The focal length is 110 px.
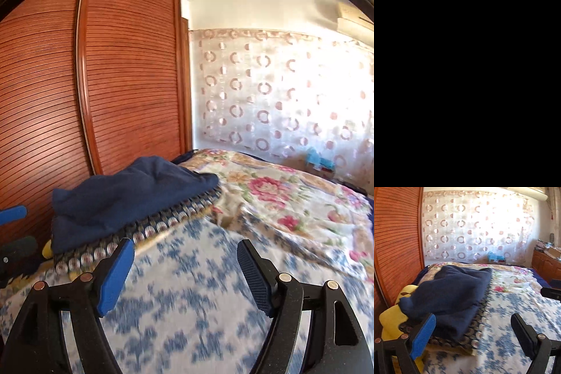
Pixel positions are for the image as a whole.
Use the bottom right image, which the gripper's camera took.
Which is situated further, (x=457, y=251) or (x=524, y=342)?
(x=457, y=251)

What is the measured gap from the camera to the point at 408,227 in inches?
29.88

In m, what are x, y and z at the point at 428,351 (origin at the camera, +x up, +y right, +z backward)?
(-0.146, -0.084, -0.175)

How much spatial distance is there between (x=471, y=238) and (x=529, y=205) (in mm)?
1478

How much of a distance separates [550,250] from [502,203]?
1.274m

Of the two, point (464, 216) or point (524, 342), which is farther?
point (464, 216)

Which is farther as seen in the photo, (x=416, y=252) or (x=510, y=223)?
(x=510, y=223)

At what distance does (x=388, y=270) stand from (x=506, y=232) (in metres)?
1.998

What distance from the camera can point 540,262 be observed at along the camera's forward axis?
177.3 centimetres

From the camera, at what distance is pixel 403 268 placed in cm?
77.1

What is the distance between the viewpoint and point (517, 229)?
1.786 metres

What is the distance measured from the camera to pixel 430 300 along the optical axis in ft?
0.622

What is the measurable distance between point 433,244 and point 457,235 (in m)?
0.489

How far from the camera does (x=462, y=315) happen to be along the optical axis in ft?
0.545

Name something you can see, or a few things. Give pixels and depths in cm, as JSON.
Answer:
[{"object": "slatted reddish wooden wardrobe", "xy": [394, 231], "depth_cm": 59.1}, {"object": "blue-and-white floral sheet", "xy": [502, 332], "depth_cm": 22.5}, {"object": "sheer circle-patterned curtain", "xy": [475, 226], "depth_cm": 180.1}]

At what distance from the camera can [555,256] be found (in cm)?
137.7

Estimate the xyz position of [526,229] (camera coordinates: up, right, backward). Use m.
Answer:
(1.070, 1.190, -1.769)

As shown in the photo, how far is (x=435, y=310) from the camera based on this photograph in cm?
17.6
